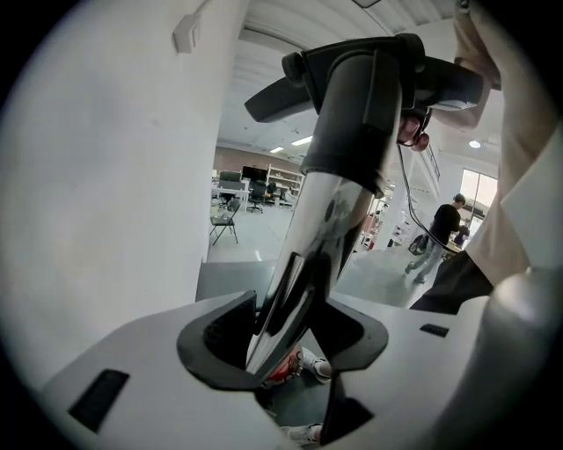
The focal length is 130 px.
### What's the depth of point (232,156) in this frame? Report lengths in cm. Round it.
535 cm.

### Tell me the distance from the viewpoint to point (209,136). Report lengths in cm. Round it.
114 cm.

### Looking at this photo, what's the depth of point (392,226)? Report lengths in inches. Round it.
113 in.

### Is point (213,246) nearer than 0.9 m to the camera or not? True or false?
False.

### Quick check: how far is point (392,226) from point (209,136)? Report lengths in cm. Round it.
413 cm.

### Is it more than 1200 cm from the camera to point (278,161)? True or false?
False.

